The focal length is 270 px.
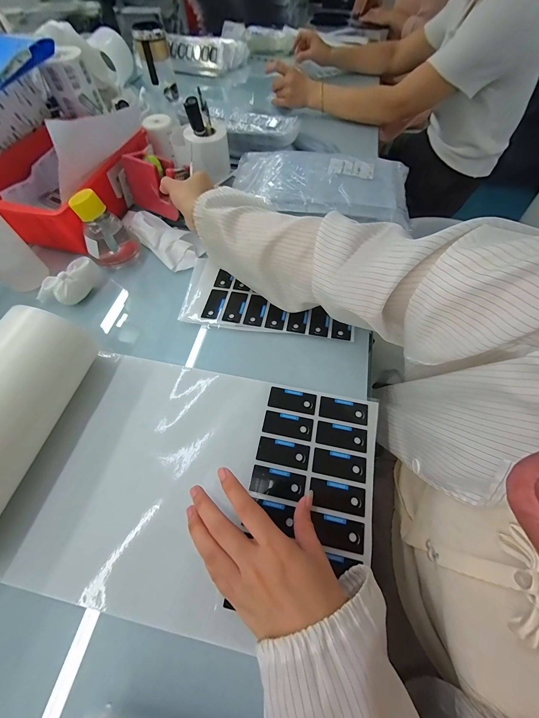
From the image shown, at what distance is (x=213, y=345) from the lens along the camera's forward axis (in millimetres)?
399

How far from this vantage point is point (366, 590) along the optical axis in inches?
8.46

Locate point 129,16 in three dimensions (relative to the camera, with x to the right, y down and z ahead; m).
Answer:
(-0.488, -1.194, 0.941)

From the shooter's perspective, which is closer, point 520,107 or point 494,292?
point 494,292

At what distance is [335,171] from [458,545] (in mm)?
499

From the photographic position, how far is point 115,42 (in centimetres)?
79.4

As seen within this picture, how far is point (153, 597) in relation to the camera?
0.800ft

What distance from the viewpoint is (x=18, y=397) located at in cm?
31.9

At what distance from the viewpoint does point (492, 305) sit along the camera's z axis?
0.654 ft

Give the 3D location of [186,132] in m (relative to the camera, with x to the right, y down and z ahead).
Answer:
(-0.154, -0.423, 0.504)

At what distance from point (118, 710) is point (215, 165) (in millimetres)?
745

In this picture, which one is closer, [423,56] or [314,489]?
[314,489]

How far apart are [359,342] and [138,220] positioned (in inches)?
16.75

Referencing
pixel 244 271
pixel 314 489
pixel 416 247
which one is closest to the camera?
pixel 416 247

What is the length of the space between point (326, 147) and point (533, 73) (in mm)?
621

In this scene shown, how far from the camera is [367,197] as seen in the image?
392 mm

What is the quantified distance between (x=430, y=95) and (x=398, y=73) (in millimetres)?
387

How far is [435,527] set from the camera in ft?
0.96

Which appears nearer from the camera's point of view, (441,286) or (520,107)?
(441,286)

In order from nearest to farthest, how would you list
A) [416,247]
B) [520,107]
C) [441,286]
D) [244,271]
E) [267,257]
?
[441,286]
[416,247]
[267,257]
[244,271]
[520,107]

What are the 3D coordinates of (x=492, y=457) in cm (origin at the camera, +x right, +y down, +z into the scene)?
(18.2, 8.1, 22.1)

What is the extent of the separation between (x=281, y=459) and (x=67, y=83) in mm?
769

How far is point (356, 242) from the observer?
0.29 meters
